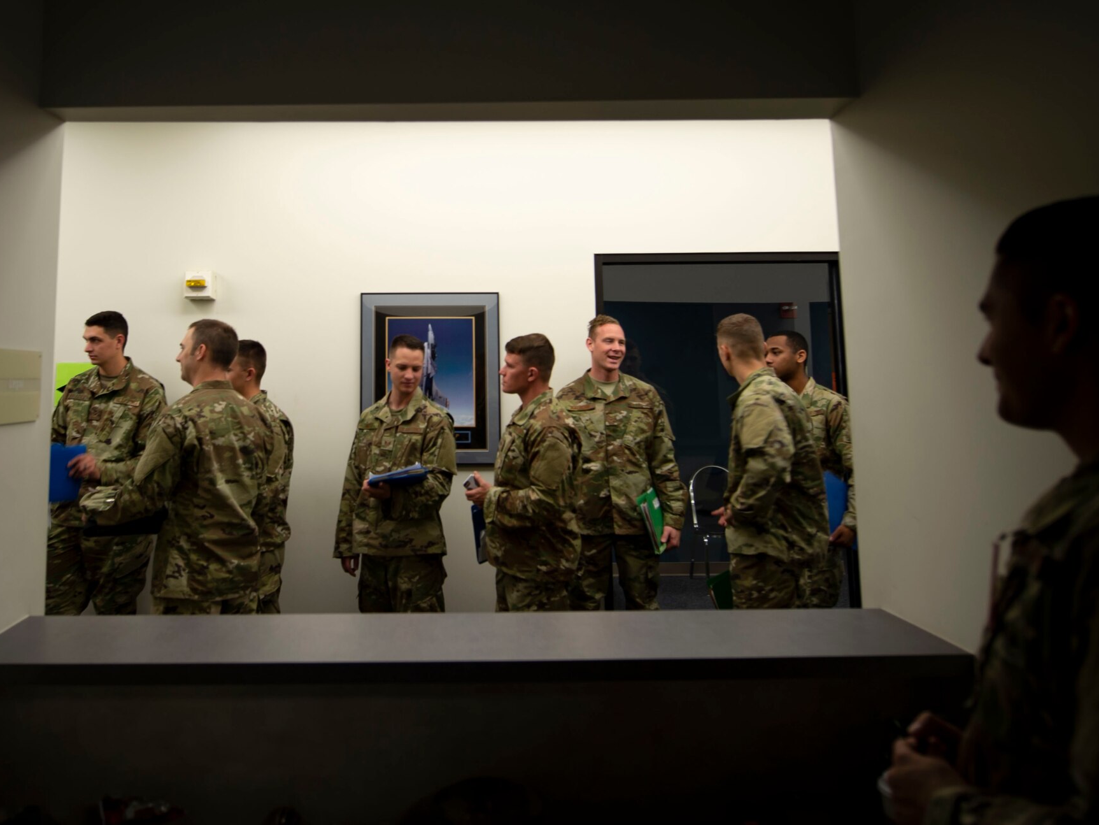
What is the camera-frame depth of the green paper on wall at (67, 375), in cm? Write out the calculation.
Edge pixels: (92, 365), (55, 404)
Physical size parallel to the image plane: about 32.3 cm
Size in the image = sqrt((92 - 55)^2 + (404 - 365)^2) = 54 px
Focal length: about 690 px
Depth = focal length * physical size / size in the image = 690 * 32.3 / 54 = 412.7 cm
